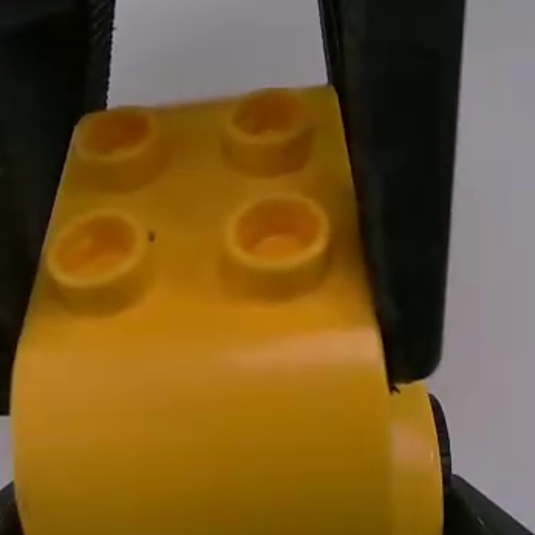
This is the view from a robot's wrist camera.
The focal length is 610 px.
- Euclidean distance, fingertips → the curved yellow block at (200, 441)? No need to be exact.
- 5 centimetres
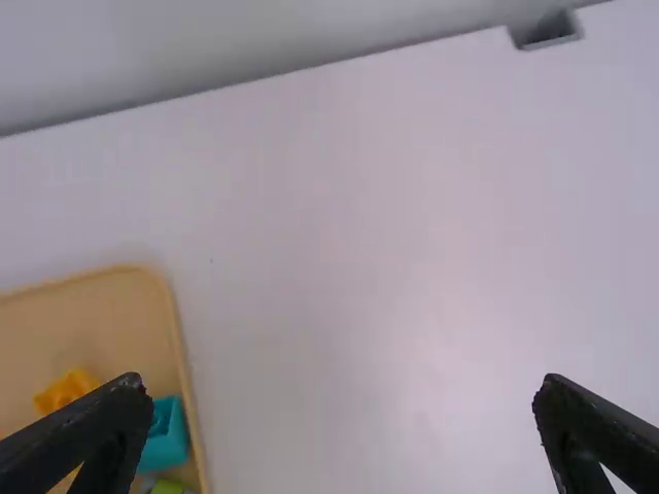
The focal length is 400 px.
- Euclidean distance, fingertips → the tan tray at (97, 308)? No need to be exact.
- 26 centimetres
